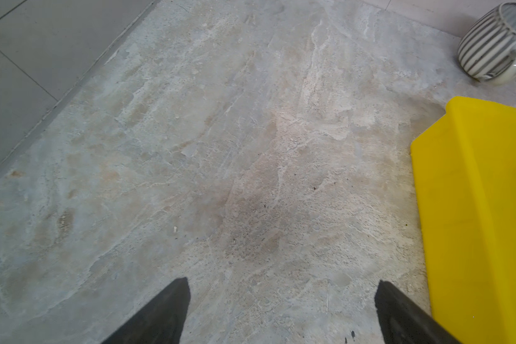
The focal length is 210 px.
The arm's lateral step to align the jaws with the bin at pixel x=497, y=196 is 0.256 m right.
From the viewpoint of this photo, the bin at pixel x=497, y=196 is 0.255 m away.
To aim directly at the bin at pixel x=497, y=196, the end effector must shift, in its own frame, down.
